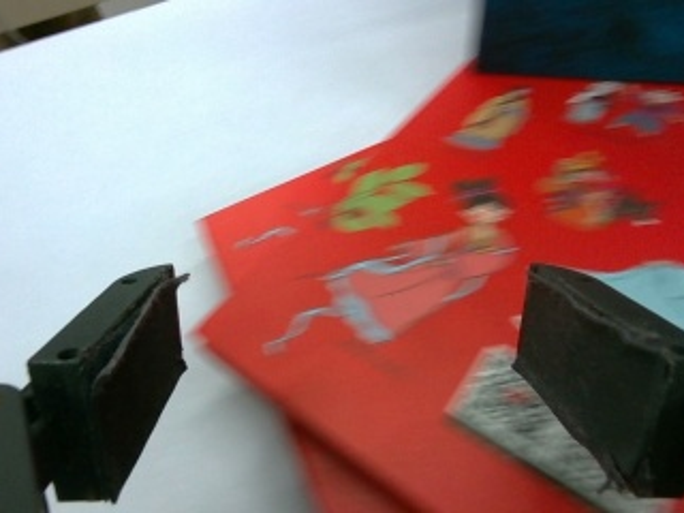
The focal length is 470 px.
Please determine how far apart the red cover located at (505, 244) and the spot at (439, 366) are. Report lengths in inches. I'd say 1.8 inches.
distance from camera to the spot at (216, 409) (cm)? That's 15.7 centimetres.
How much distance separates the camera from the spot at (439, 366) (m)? That's 0.120 metres.
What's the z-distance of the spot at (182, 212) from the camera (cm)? Roughly 22.1 centimetres.
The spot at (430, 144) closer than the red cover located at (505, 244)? no
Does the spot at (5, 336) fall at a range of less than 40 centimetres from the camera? yes
